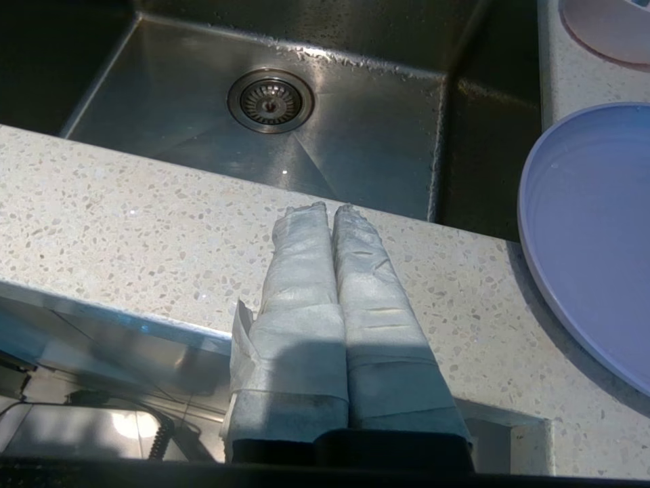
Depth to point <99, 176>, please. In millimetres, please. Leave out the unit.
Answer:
267
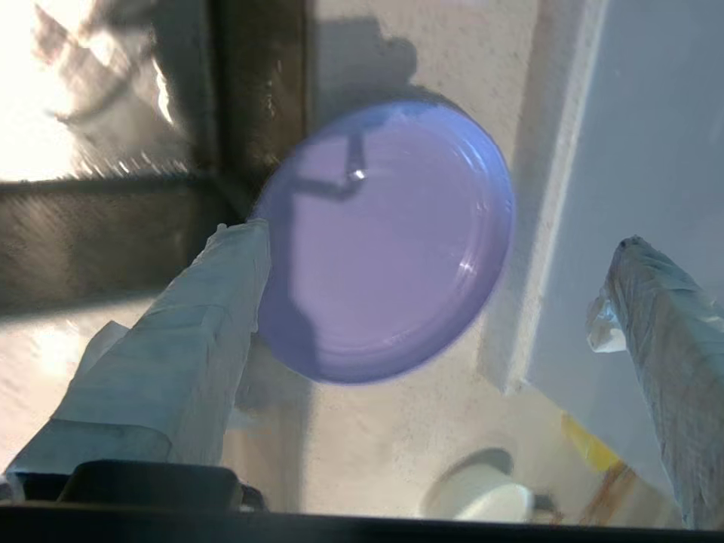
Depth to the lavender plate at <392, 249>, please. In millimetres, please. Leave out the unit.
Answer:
352
